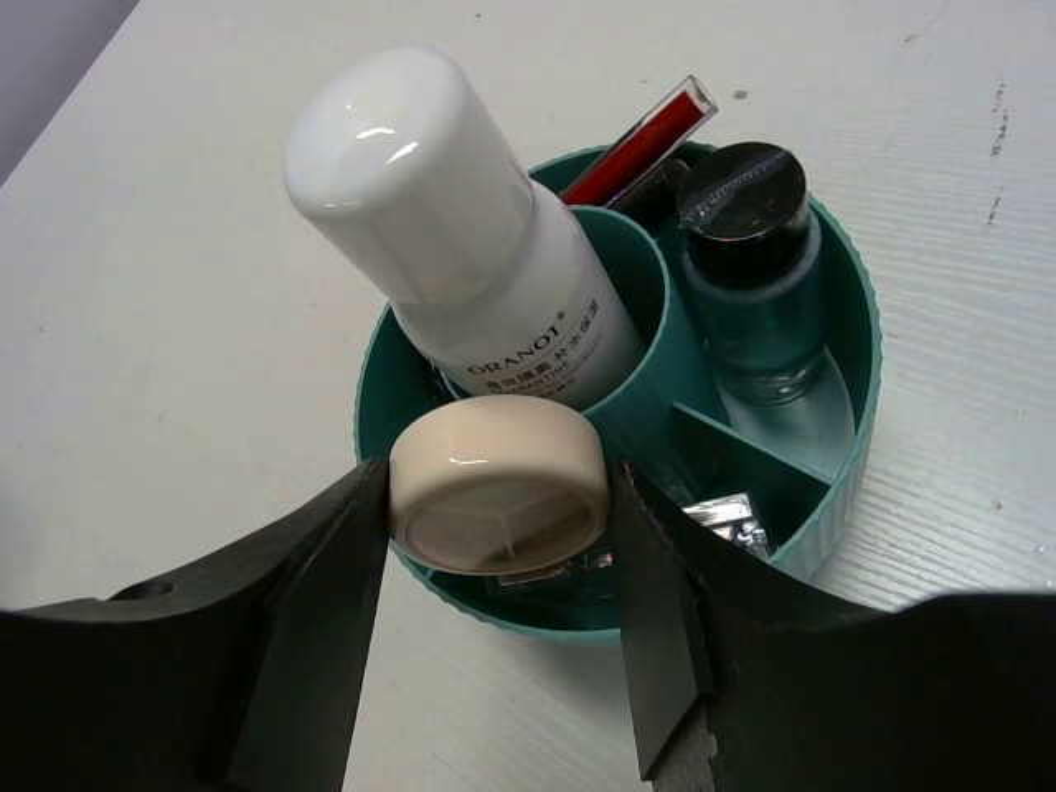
Which way the white bottle moves to reach the teal round divided container at <702, 461>, left or right in the image: right.
Relative to the black cap at <743, 197>, the white bottle is on the left in the image.
Relative to the black cap at <743, 197>, the round compact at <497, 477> is on the left in the image.
The answer for where the white bottle is vertically in the image relative to the round compact is up.
